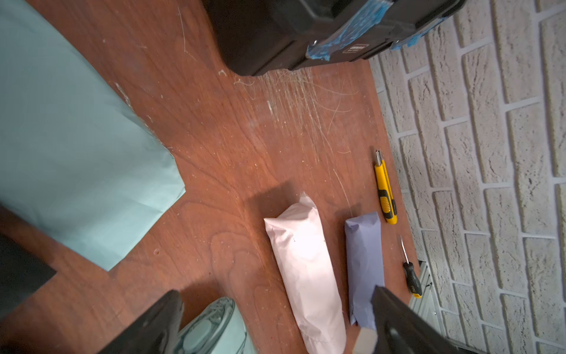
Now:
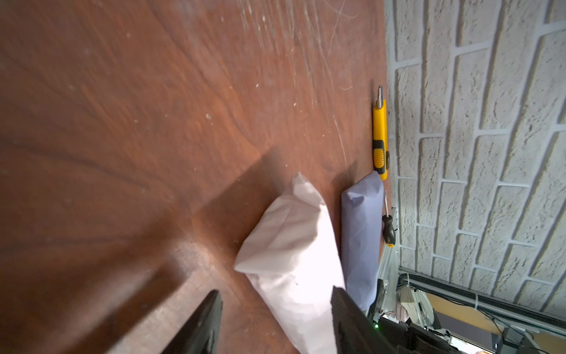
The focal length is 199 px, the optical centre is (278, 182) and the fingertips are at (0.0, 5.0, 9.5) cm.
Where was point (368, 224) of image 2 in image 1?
[365, 248]
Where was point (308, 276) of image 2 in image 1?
[300, 242]
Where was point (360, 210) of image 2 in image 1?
[357, 235]
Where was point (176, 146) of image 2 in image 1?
[242, 176]
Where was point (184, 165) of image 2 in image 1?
[244, 185]
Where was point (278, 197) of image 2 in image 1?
[291, 205]
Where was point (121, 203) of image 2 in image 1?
[220, 194]
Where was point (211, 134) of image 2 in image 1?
[256, 172]
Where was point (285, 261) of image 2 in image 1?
[288, 223]
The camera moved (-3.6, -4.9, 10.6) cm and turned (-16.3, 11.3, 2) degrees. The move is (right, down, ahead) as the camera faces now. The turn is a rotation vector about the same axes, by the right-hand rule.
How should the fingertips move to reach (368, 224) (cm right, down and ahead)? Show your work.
Match in image 1: (365, 248)
Lens distortion: small
Without the rotation = (365, 248) rotated by (16.3, -11.3, -2) degrees = (319, 185)
Parallax in x = 319 - 368 = -49 px
Pixels from centre = 319 - 278 = 41 px
Depth = (focal length * move right - pixels from centre * move ahead) / parallax = (199 * (-3.6) - 41 * 10.6) / (-49) = (-716.4 - 434.6) / (-49) = -1151 / (-49) = 23.5 cm
Right of the camera ≈ 10.6 cm
Down from the camera ≈ 4.7 cm
From the fingertips = (right, down, depth) - fingertips = (10.6, 4.7, 23.5) - (0.0, 5.0, 9.5) = (10.6, -0.3, 14.0) cm
Is that point where the fingertips would close? no
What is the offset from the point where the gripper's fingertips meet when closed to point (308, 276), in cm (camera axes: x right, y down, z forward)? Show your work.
Match in image 1: (300, 242)
Lens distortion: small
Without the rotation = (300, 242) rotated by (16.3, -11.3, -2) degrees = (261, 183)
Parallax in y = 183 - 276 = -93 px
Pixels from centre = 183 - 182 = 1 px
Depth = (focal length * move down - pixels from centre * move ahead) / parallax = (199 * (-4.9) - 1 * 10.6) / (-93) = (-975.1 - 10.6) / (-93) = -985.7 / (-93) = 10.6 cm
Right of the camera ≈ 1.6 cm
Down from the camera ≈ 4.7 cm
From the fingertips = (right, down, depth) - fingertips = (1.6, 4.7, 10.6) - (0.0, 5.0, 9.5) = (1.6, -0.3, 1.1) cm
Is that point where the fingertips would close? maybe
